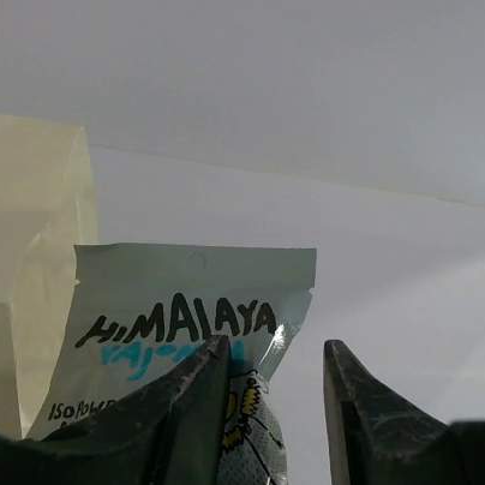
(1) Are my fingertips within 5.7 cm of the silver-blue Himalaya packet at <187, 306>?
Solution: Yes.
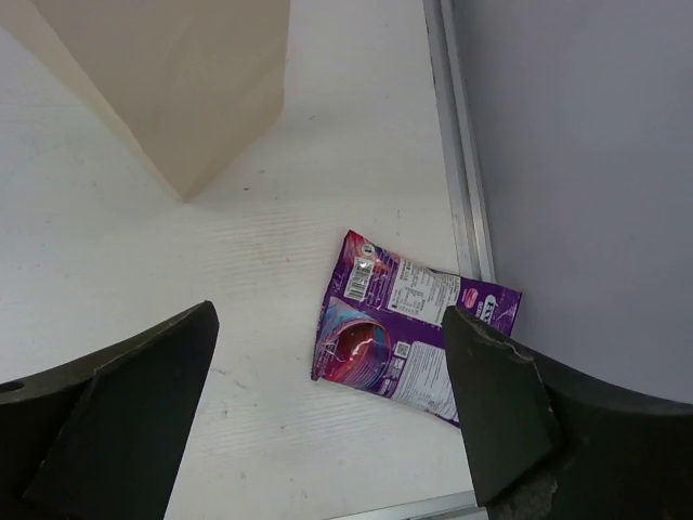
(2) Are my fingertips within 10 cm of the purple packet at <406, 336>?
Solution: No.
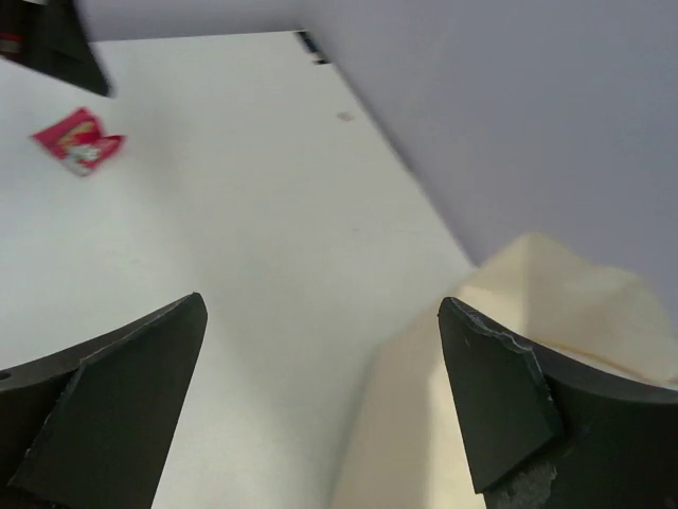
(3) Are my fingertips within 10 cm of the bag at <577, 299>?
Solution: No.
